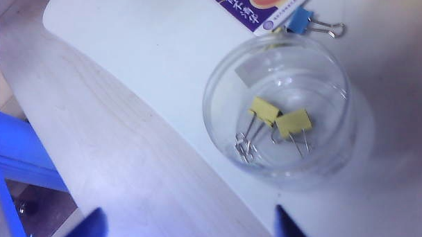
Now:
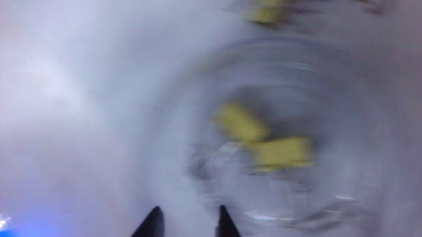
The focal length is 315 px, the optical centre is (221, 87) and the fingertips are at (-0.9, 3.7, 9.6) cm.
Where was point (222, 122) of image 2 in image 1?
[250, 110]
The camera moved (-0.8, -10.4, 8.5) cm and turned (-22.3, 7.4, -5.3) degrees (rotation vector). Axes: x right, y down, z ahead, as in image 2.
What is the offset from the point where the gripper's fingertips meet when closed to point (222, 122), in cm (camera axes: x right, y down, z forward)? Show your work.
Match in image 1: (250, 110)
Lens distortion: small
Without the rotation = (250, 110) rotated by (22.3, -7.4, 5.3) degrees = (213, -15)
Parallax in y = -15 - 122 = -137 px
Pixels from centre = -15 - 87 = -102 px
Depth = (focal length · move down - pixels from centre · move ahead) / parallax = (315 · (-10.4) - (-102) · 8.5) / (-137) = (-3276 - (-867)) / (-137) = -2409 / (-137) = 17.6 cm
Right of the camera = (x - centre x) · depth / focal length = (222 - 221) · 17.6 / 315 = 0.1 cm
Down from the camera = (y - centre y) · depth / focal length = (122 - 87) · 17.6 / 315 = 2.0 cm
From the fingertips = (right, down, depth) - fingertips = (0.1, 2.0, 17.6) - (-0.9, 3.7, 9.6) = (1.0, -1.7, 8.0) cm
Would the fingertips close on that exact spot? no
